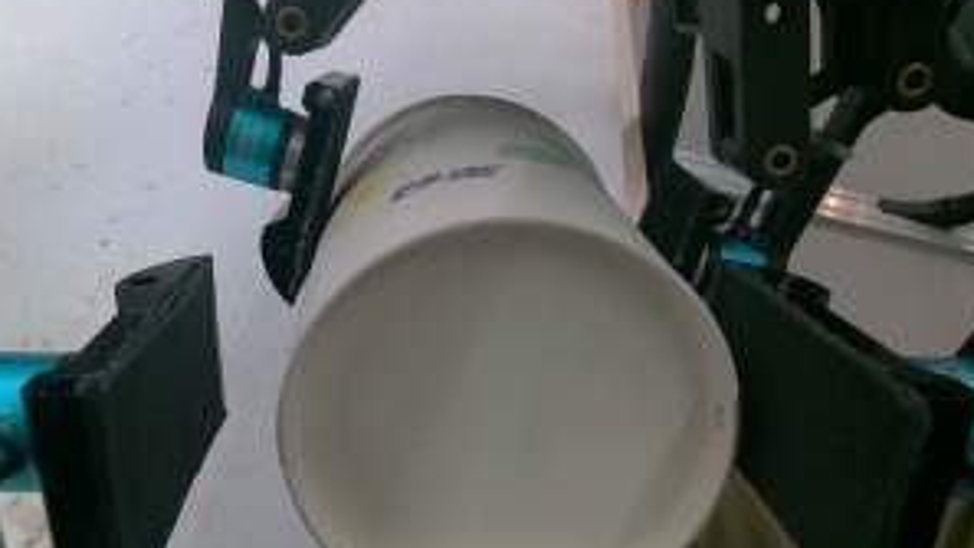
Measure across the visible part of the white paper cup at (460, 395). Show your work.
Physical size ≈ 4.7 cm
Edges: (305, 519), (649, 246)
Size in pixels = √((649 - 305)² + (519 - 246)²) = 439 px
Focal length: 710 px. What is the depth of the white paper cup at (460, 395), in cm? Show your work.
Depth = focal length × physical size / size in pixels = 710 × 4.7 / 439 = 7.6 cm
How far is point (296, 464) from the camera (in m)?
0.08
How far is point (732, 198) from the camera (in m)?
0.12
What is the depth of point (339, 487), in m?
0.08
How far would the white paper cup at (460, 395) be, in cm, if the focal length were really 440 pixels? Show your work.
Depth = focal length × physical size / size in pixels = 440 × 4.7 / 439 = 4.7 cm
